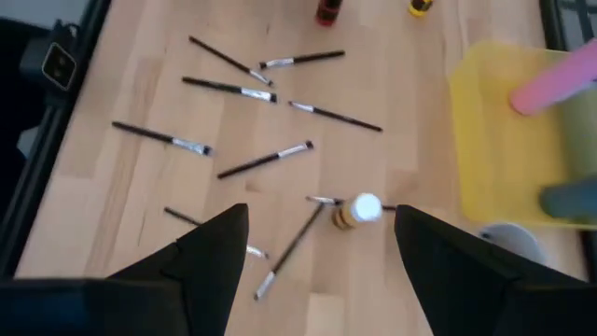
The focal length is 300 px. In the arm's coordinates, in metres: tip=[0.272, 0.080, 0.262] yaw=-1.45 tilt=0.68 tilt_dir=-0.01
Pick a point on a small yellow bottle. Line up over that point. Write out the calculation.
Small yellow bottle: pixel (357, 211)
Going straight down, the gripper lands at: (283, 250)
Gap right in the image ≈ 0.067 m
Gap up in the image ≈ 0.033 m
Image right, in the arm's axes = (cos(yaw), sin(yaw)) = (cos(-1.45), sin(-1.45)) = (0.121, -0.993)
Image up, in the arm's axes = (-sin(yaw), cos(yaw)) = (0.993, 0.121)
Move = gap right * image right + gap up * image up = 0.067 * (0.121, -0.993) + 0.033 * (0.993, 0.121) = (0.041, -0.063) m
Target = tip + move = (0.272, 0.080) + (0.041, -0.063) = (0.313, 0.017) m
Length of the move = sqrt(0.041^2 + (-0.063)^2) = 0.075 m
Lined up already (within 0.02 m)? 0.075 >= 0.02, so no
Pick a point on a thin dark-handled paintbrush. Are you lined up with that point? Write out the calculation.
Thin dark-handled paintbrush: pixel (196, 147)
Going straight down, the gripper lands at: (283, 250)
Gap right in the image ≈ -0.115 m
Gap up in the image ≈ 0.127 m
Image right, in the arm's axes = (cos(yaw), sin(yaw)) = (cos(-1.45), sin(-1.45)) = (0.121, -0.993)
Image up, in the arm's axes = (-sin(yaw), cos(yaw)) = (0.993, 0.121)
Move = gap right * image right + gap up * image up = -0.115 * (0.121, -0.993) + 0.127 * (0.993, 0.121) = (0.112, 0.130) m
Target = tip + move = (0.272, 0.080) + (0.112, 0.130) = (0.384, 0.210) m
Length of the move = sqrt(0.112^2 + 0.130^2) = 0.172 m
Lined up (within 0.02 m)? 0.172 >= 0.02, so no
